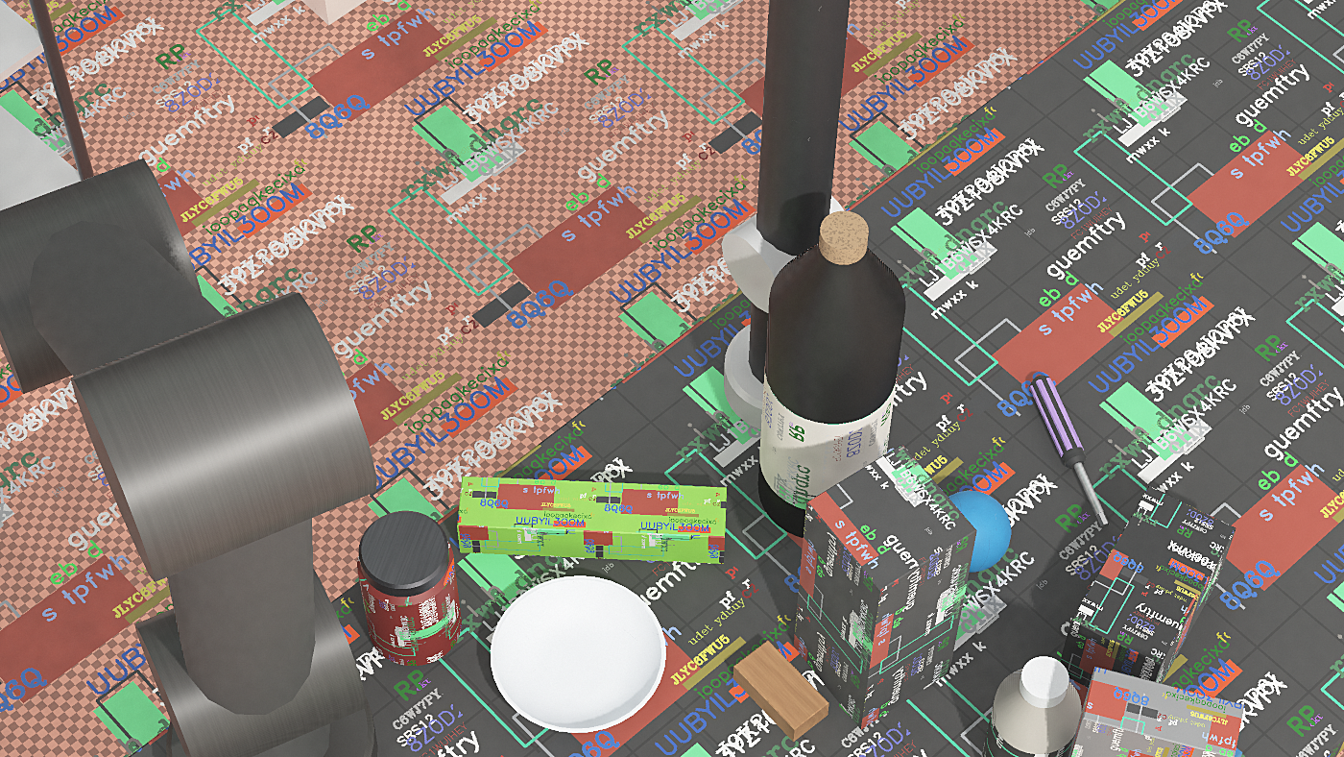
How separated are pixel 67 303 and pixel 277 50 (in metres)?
1.943

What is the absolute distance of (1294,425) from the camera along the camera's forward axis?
2.011 metres

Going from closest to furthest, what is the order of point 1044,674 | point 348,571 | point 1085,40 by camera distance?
point 1044,674 → point 1085,40 → point 348,571

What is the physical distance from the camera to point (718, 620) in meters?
1.922

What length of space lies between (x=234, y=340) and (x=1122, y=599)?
76.3 cm

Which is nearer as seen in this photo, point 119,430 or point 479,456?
point 119,430

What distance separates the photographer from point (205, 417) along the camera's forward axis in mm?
1275

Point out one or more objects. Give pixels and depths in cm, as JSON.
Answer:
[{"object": "block", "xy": [780, 691], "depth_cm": 187.0}, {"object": "bottle", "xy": [828, 368], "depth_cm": 177.1}]

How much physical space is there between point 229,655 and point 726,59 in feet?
6.298

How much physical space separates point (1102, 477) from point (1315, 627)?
183 mm

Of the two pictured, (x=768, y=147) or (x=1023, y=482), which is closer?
(x=768, y=147)

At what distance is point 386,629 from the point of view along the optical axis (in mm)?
1857

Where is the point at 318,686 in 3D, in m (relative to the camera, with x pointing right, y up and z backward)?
(-0.218, -0.190, -1.713)

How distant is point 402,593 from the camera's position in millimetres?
1813

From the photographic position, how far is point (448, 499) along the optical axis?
3039mm

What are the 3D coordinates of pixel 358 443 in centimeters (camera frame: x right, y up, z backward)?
(-14.6, -3.0, -129.7)

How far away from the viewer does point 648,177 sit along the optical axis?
10.759ft

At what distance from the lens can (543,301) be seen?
125.28 inches
